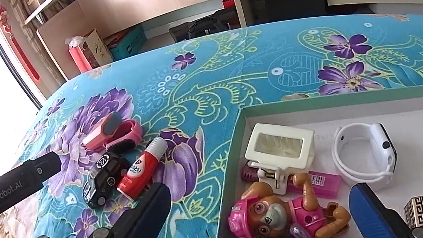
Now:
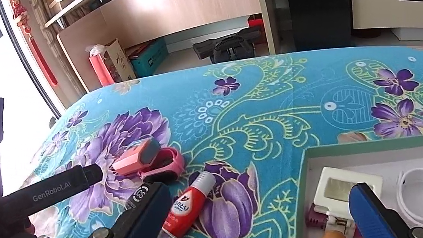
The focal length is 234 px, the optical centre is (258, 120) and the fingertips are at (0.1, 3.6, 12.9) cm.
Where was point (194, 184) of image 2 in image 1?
[147, 148]
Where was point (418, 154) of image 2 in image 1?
[361, 111]
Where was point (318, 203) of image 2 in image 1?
[249, 158]
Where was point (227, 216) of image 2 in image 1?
[175, 177]
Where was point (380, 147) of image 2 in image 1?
[318, 104]
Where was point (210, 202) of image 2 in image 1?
[162, 165]
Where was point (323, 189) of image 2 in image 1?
[254, 144]
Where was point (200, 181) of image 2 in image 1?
[153, 146]
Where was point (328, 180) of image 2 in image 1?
[258, 135]
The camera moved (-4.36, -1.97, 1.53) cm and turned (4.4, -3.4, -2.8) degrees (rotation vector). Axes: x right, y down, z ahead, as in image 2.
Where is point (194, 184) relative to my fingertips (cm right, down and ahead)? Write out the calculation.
Match in image 1: (147, 148)
Lens distortion: too large to triangulate
Depth by eye ≈ 21.6 cm
Right of the camera ≈ -6.2 cm
Down from the camera ≈ 6.2 cm
Offset = (right, down, depth) - fingertips = (-6.2, 6.2, 21.6) - (0.1, 3.6, 12.9) = (-6.3, 2.6, 8.7) cm
Between the fingers? no
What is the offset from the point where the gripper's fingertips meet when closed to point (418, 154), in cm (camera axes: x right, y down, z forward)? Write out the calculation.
Match in image 1: (361, 111)
Lens distortion: too large to triangulate
Depth by eye ≈ 18.7 cm
Right of the camera ≈ 15.6 cm
Down from the camera ≈ 3.3 cm
Offset = (right, down, depth) - fingertips = (15.6, 3.3, 18.7) - (0.1, 3.6, 12.9) = (15.5, -0.3, 5.8) cm
Between the fingers? no
